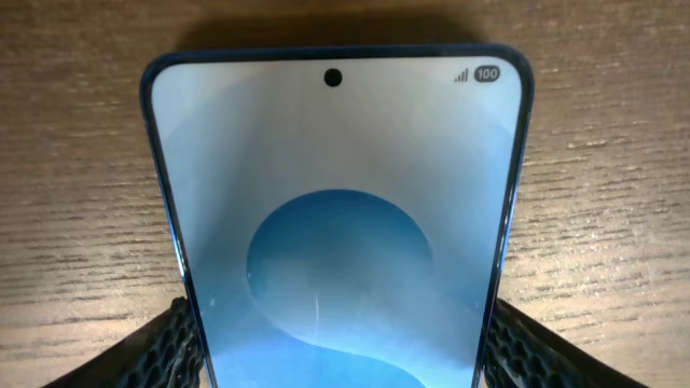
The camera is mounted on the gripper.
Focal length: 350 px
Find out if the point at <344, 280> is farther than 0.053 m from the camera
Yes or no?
yes

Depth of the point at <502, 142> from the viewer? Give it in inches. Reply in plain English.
The depth of the point at <502, 142> is 2.7 in.

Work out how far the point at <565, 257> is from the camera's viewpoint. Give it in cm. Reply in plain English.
The depth of the point at <565, 257> is 9.4 cm.

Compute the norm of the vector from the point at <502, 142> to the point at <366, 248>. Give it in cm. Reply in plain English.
As the crow flies, the point at <502, 142> to the point at <366, 248> is 3.6 cm.

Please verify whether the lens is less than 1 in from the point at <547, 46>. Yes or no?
no

